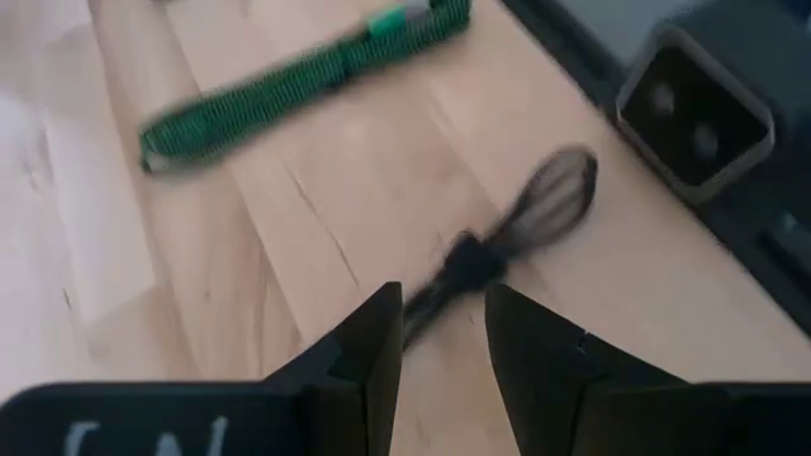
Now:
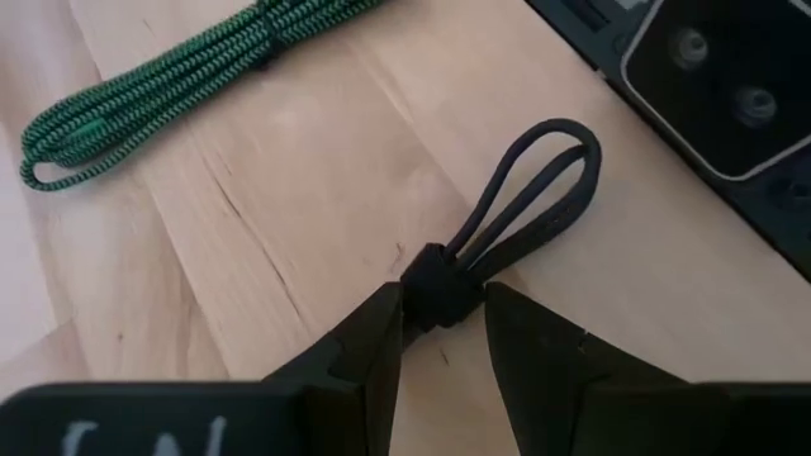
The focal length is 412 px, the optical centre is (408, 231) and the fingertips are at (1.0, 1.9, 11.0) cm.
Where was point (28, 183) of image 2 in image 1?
[142, 168]
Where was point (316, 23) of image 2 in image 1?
[381, 57]
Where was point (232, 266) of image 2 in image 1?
[302, 243]
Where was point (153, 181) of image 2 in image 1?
[239, 174]
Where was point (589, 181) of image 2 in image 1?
[589, 190]
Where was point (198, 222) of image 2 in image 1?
[275, 207]
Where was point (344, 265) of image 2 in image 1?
[394, 247]
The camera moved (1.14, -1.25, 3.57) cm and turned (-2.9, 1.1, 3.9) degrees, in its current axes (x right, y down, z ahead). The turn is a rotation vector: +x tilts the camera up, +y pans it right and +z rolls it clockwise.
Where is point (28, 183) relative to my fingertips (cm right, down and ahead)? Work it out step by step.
Match in image 1: (142, 168)
Lens distortion: small
With the camera's turn undone = (142, 168) rotated by (2.9, -1.1, -3.9) degrees = (124, 165)
Shift in x = 124 - 28 = 96 px
Pixels from centre = 124 - 408 = -284 px
Depth = (focal length · move right - pixels from centre · move ahead) / shift = (412 · 1.14 - (-284) · 3.57) / 96 = (469.68 - (-1013.88)) / 96 = 1483.56 / 96 = 15.5 cm
Right of the camera ≈ -14.5 cm
Down from the camera ≈ -1.8 cm
Offset = (right, down, depth) - fingertips = (-14.5, -1.8, 15.5) - (1.0, 1.9, 11.0) = (-15.5, -3.7, 4.5) cm
Would closing now pinch that exact spot? no
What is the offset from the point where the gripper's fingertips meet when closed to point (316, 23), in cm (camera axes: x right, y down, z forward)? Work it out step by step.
Match in image 1: (381, 57)
Lens distortion: small
With the camera's turn undone = (381, 57) rotated by (2.9, -1.1, -3.9) degrees = (360, 34)
Shift in x = 360 - 316 = 44 px
Pixels from centre = 360 - 408 = -48 px
Depth = (focal length · move right - pixels from centre · move ahead) / shift = (412 · 1.14 - (-48) · 3.57) / 44 = (469.68 - (-171.36)) / 44 = 641.04 / 44 = 14.6 cm
Right of the camera = (x - centre x) · depth / focal length = (316 - 408) · 14.6 / 412 = -3.3 cm
Down from the camera = (y - centre y) · depth / focal length = (23 - 231) · 14.6 / 412 = -7.4 cm
Offset = (right, down, depth) - fingertips = (-3.3, -7.4, 14.6) - (1.0, 1.9, 11.0) = (-4.3, -9.3, 3.6) cm
Would closing now pinch that exact spot? no
